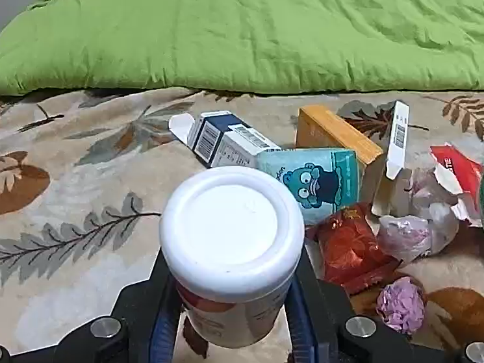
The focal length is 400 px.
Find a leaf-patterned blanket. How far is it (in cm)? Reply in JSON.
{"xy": [17, 235], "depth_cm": 29.4}
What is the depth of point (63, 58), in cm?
54.3
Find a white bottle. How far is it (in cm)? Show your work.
Location: (230, 223)
Edge pixels: (159, 229), (291, 277)
Size in the image = √((291 − 159)² + (277 − 229)²) = 140 px
Real size ≈ 2.8 cm
Depth = focal length × real size / size in the image = 400 × 2.8 / 140 = 8.0 cm
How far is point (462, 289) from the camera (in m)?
0.210
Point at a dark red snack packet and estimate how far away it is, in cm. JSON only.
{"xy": [356, 264], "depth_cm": 22.1}
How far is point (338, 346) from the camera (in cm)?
7.4
